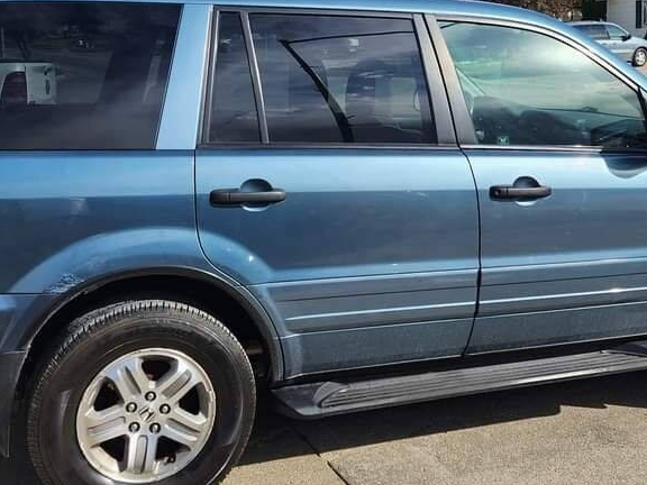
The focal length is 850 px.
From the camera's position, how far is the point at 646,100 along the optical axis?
357 centimetres

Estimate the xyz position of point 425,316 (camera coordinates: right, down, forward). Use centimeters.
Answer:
(38, 27, 326)

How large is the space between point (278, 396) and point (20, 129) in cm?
131

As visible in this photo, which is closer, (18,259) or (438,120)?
(18,259)

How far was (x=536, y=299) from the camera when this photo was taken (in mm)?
3397

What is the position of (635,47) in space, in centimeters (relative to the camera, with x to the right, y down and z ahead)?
(1123, -702, 3025)

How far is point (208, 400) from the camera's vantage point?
120 inches

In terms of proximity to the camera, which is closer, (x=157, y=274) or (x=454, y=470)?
(x=157, y=274)

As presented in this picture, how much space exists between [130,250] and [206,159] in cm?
40

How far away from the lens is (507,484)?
3.29 m

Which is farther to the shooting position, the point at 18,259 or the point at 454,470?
the point at 454,470

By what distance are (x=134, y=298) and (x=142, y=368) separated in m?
0.24

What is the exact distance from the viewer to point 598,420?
3831 mm

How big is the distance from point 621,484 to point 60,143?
2.39 metres

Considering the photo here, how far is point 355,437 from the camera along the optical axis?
3.69 metres

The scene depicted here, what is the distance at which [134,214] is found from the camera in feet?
9.23

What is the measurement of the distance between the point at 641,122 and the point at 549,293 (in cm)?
87

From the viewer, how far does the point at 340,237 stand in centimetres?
306

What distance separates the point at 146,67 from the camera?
2981mm

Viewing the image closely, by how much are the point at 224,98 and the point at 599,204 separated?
60.8 inches

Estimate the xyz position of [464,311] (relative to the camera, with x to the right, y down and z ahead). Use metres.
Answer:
(0.54, 0.26, 3.31)
